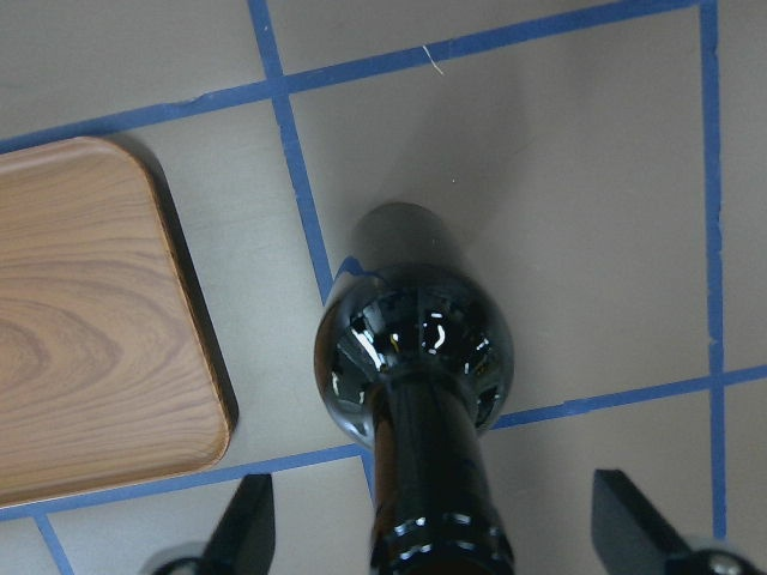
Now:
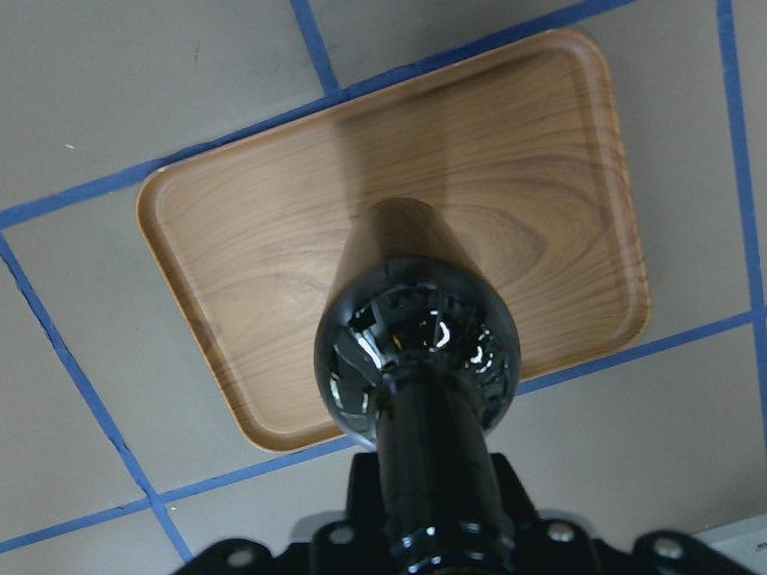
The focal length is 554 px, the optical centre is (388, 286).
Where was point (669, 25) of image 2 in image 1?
[228, 146]
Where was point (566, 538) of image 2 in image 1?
on the gripper
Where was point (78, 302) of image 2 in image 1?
out of view
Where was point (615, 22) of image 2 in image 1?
[169, 135]
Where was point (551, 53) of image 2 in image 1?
[102, 158]
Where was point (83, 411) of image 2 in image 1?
out of view
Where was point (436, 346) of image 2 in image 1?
moved
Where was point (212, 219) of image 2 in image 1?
out of view
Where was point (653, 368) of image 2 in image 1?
hidden
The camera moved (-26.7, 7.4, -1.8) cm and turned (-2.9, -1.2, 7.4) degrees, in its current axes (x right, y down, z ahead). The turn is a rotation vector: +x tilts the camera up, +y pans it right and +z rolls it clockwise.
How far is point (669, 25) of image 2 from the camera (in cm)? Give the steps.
Match in image 1: (228, 146)
Lens distortion: small
With the camera's turn undone = (228, 146) rotated by (2.9, 1.2, -7.4) degrees = (220, 138)
Disparity in x = 220 - 669 = -449 px
Pixels from centre = 220 - 388 = -168 px
Depth = (focal length * move right - pixels from centre * move ahead) / disparity = (554 * (-26.7) - (-168) * (-1.8)) / (-449) = (-14791.8 - 302.4) / (-449) = -15094.2 / (-449) = 33.6 cm
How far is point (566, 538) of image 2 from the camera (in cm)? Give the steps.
Match in image 1: it moves with the camera, so can't triangulate
Depth by eye ~ 11.2 cm
